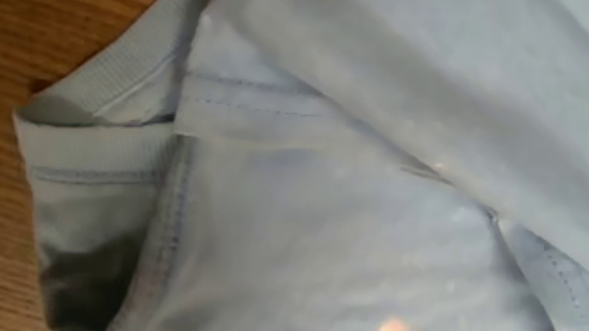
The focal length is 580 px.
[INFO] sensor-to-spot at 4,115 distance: 16 cm.
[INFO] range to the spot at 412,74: 16 cm.
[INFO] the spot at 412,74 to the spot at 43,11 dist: 10 cm.
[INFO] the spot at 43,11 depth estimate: 15 cm.
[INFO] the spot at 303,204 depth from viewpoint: 18 cm.
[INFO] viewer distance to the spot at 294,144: 17 cm.
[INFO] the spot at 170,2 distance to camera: 15 cm.
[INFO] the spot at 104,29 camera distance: 15 cm.
